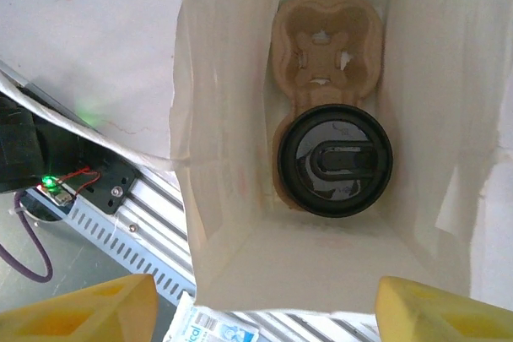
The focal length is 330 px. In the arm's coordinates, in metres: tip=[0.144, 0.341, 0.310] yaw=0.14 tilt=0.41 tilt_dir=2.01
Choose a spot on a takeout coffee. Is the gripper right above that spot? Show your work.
Takeout coffee: at (334, 161)
Going straight down, the gripper lands at: (293, 199)
Offset right in the picture: about 0.029 m
Offset up in the picture: about 0.030 m
Picture right, in the arm's axes = (cos(yaw), sin(yaw)) = (cos(0.14), sin(0.14)) = (0.990, 0.140)
Picture up, in the arm's axes = (-sin(yaw), cos(yaw)) = (-0.140, 0.990)
Move = offset right * picture right + offset up * picture up = 0.029 * (0.990, 0.140) + 0.030 * (-0.140, 0.990) = (0.025, 0.034) m
Target = tip + move = (0.144, 0.341) + (0.025, 0.034) = (0.169, 0.375) m
Length of the move = sqrt(0.025^2 + 0.034^2) = 0.042 m
Lined up (within 0.02 m)? 0.042 >= 0.02, so no
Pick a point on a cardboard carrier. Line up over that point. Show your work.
Cardboard carrier: at (328, 42)
Going straight down, the gripper lands at: (293, 199)
Offset right in the picture: about 0.031 m
Offset up in the picture: about 0.154 m
Picture right, in the arm's axes = (cos(yaw), sin(yaw)) = (cos(0.14), sin(0.14)) = (0.990, 0.140)
Picture up, in the arm's axes = (-sin(yaw), cos(yaw)) = (-0.140, 0.990)
Move = offset right * picture right + offset up * picture up = 0.031 * (0.990, 0.140) + 0.154 * (-0.140, 0.990) = (0.009, 0.157) m
Target = tip + move = (0.144, 0.341) + (0.009, 0.157) = (0.153, 0.498) m
Length of the move = sqrt(0.009^2 + 0.157^2) = 0.157 m
Already lined up (within 0.02 m)? 0.157 >= 0.02, so no
